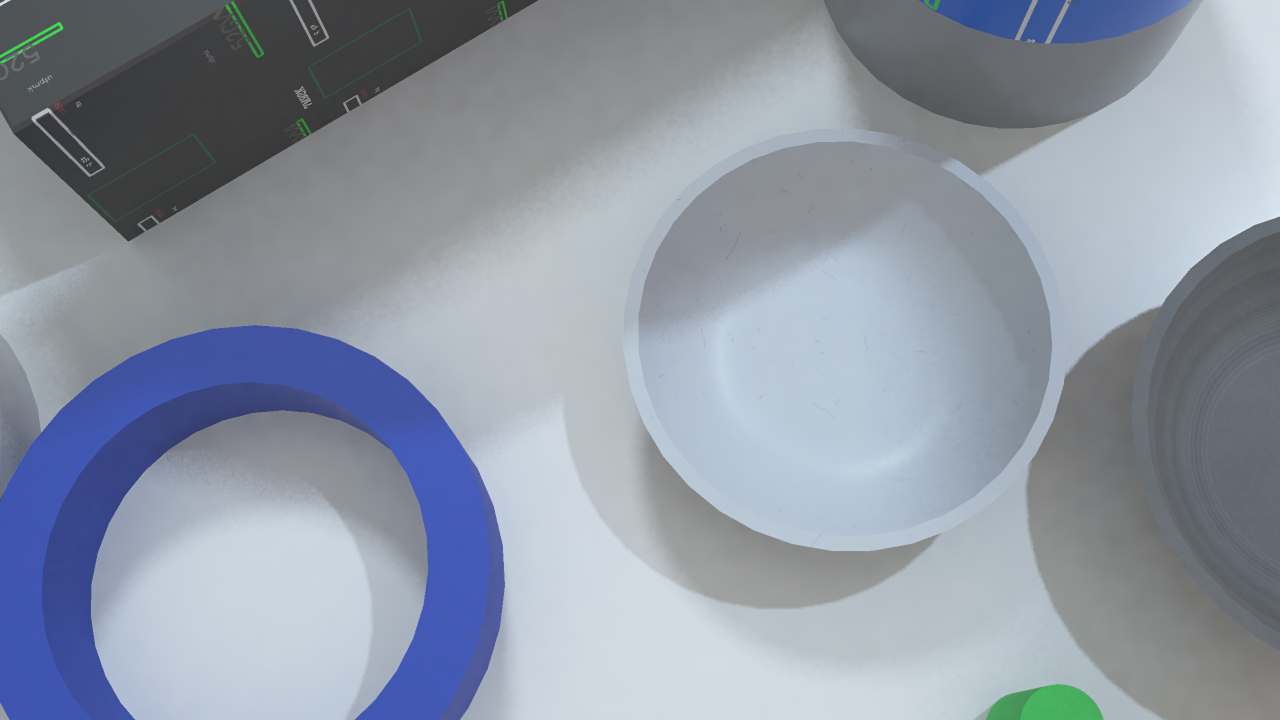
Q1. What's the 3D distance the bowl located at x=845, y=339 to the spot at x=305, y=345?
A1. about 11.4 cm

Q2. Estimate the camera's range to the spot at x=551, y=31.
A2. about 33.5 cm

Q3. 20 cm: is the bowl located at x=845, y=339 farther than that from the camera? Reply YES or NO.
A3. YES

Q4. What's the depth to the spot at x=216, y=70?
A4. about 28.7 cm

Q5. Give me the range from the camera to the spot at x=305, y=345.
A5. about 29.0 cm

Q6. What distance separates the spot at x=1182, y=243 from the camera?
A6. about 31.6 cm

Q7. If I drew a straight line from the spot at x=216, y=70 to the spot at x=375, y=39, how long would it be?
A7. about 3.8 cm

